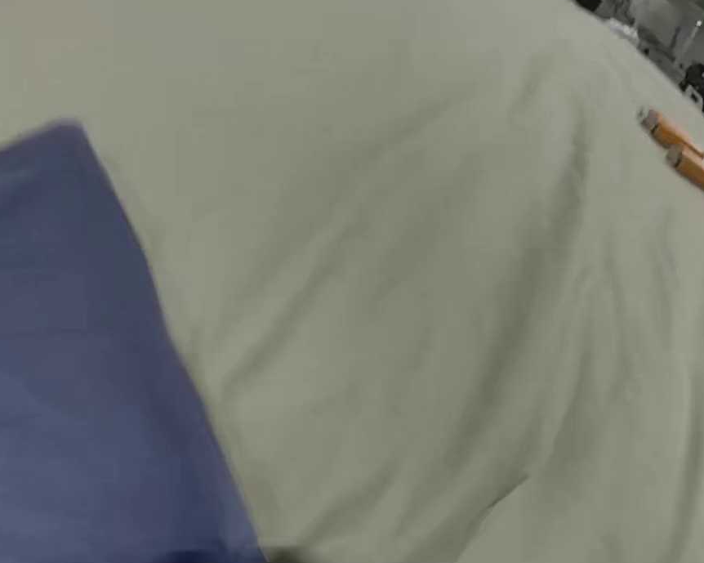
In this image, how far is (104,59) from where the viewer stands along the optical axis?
24.1 centimetres

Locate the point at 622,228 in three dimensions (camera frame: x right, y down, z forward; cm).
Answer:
(15.3, -3.4, 23.9)

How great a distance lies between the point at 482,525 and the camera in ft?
0.392

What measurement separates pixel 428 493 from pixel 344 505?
25mm

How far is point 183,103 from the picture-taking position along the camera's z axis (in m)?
0.218

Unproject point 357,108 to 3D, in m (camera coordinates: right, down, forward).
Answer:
(0.006, -0.093, 0.244)

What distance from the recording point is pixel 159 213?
166 mm

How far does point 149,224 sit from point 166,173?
0.101ft

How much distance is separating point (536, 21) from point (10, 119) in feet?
1.864

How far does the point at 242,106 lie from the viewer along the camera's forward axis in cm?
22.4

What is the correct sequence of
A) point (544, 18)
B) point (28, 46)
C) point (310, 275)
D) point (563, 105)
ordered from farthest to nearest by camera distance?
point (544, 18), point (563, 105), point (28, 46), point (310, 275)

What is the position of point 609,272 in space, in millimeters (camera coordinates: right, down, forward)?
(126, -8, 209)

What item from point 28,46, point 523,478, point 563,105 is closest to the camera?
point 523,478

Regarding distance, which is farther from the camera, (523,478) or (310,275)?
(310,275)

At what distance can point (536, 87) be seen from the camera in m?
0.335

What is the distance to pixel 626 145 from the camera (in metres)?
0.322

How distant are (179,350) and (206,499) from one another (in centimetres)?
4.9

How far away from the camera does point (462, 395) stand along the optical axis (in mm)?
146

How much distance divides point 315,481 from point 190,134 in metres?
0.162

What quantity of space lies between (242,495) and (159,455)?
2.9 cm

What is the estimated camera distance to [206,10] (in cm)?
31.2

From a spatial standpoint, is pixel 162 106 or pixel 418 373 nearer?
pixel 418 373

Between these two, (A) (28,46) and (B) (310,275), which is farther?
(A) (28,46)
